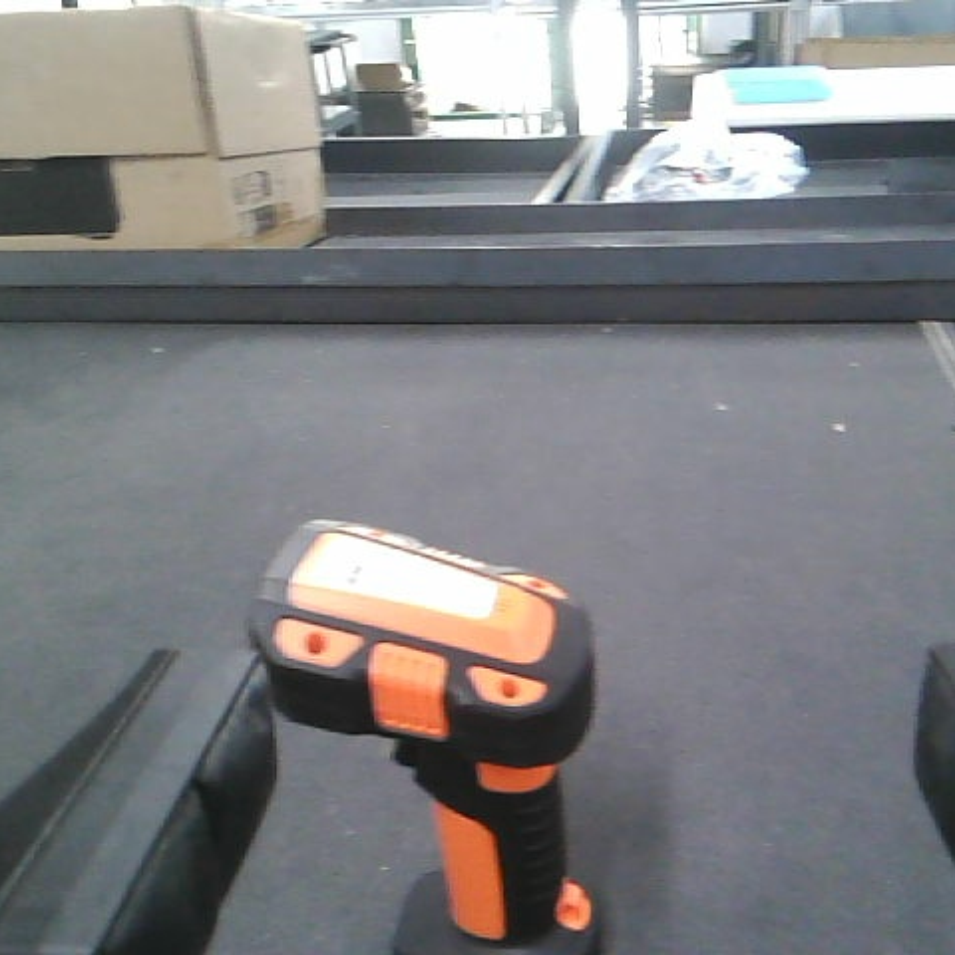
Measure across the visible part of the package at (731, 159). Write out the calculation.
Physical size ≈ 28.6 cm
Edges: (630, 163), (803, 157)
Size in pixels = √((803 − 630)² + (163 − 157)²) = 173 px
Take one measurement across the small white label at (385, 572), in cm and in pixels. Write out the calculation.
Physical size ≈ 5.5 cm
Edges: (322, 559), (495, 595)
Size in pixels = √((495 − 322)² + (595 − 559)²) = 177 px
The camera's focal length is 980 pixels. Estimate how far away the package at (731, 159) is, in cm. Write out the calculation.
Depth = focal length × physical size ÷ size in pixels = 980 × 28.6 ÷ 173 = 162.0 cm
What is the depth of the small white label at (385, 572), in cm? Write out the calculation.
Depth = focal length × physical size ÷ size in pixels = 980 × 5.5 ÷ 177 = 30.5 cm
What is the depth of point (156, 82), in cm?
91.8
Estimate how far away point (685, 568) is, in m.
0.598
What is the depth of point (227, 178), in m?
0.975
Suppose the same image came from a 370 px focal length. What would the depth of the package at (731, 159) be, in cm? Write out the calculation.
Depth = focal length × physical size ÷ size in pixels = 370 × 28.6 ÷ 173 = 61.2 cm
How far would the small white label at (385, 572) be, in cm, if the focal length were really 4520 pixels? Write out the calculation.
Depth = focal length × physical size ÷ size in pixels = 4520 × 5.5 ÷ 177 = 140.5 cm
